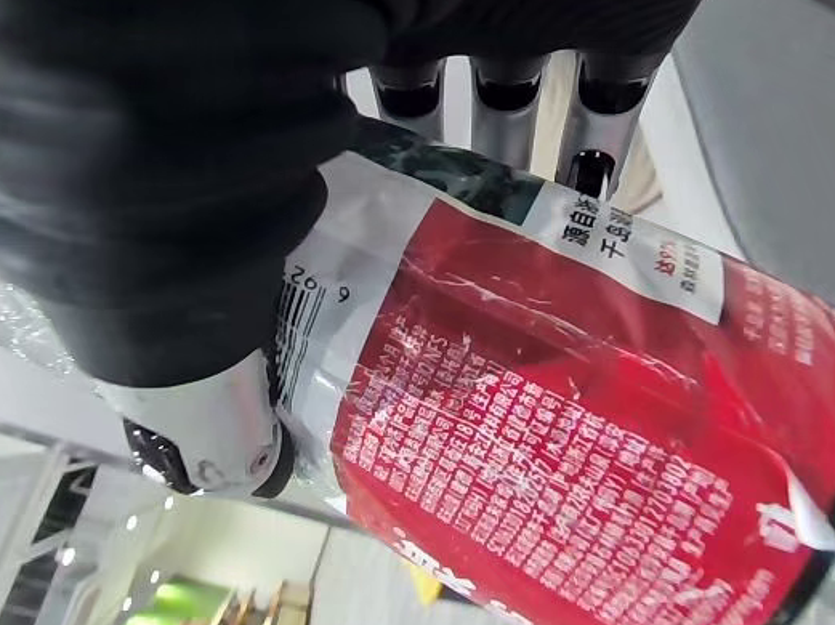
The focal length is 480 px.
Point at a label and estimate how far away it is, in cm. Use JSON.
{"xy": [608, 452], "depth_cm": 7.1}
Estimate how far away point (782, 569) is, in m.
0.07
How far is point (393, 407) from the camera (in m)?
0.08
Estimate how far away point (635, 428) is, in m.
0.07
